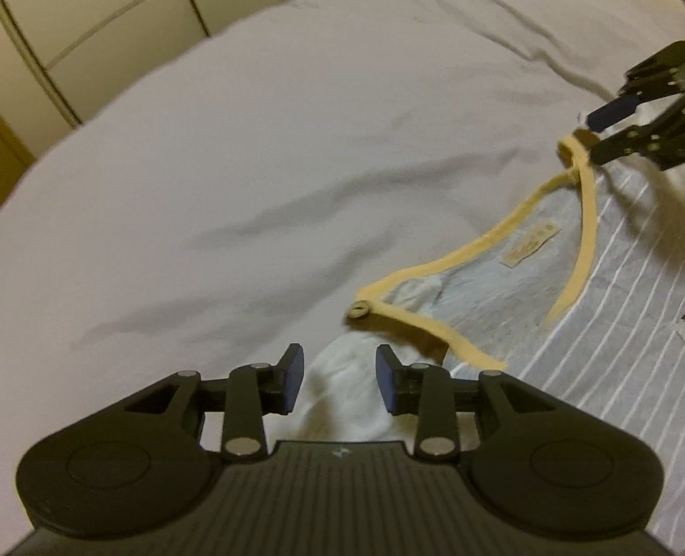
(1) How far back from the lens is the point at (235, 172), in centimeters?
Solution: 28.4
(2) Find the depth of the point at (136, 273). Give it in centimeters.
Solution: 24.4
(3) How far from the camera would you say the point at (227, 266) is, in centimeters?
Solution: 23.3
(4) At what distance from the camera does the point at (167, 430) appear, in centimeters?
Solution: 6.2
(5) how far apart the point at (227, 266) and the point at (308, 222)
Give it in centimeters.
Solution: 6.8
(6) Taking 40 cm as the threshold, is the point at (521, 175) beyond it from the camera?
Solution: No.
